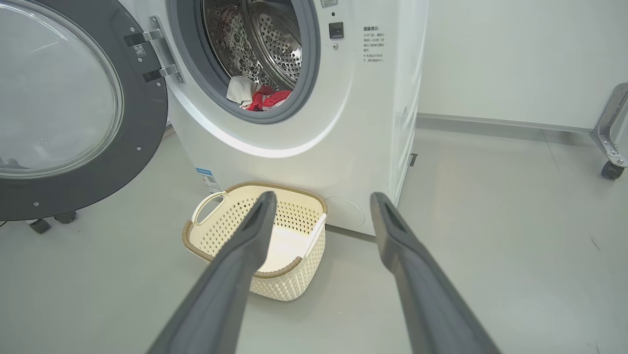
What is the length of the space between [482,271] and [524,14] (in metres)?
0.718

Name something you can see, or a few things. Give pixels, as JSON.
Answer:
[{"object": "caster", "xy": [612, 171]}]

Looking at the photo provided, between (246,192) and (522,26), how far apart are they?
2.980 feet

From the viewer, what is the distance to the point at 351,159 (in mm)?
471

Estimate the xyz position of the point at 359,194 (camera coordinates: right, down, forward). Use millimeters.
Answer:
(97, -3, 523)

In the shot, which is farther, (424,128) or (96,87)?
(424,128)

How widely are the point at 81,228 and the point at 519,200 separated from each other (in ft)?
4.516

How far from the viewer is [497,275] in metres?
0.511

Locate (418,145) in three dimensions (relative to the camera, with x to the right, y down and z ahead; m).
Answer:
(0.406, -0.197, 0.942)

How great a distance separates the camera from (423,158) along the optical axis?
868mm

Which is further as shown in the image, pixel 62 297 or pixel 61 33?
pixel 62 297

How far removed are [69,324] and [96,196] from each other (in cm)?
33.4

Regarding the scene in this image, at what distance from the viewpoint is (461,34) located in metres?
0.733

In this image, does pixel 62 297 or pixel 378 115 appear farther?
pixel 62 297

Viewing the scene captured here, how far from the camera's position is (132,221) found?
0.796 meters

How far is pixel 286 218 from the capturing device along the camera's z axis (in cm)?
64.6

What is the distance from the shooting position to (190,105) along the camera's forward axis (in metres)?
0.573

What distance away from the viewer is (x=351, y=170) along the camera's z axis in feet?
1.598
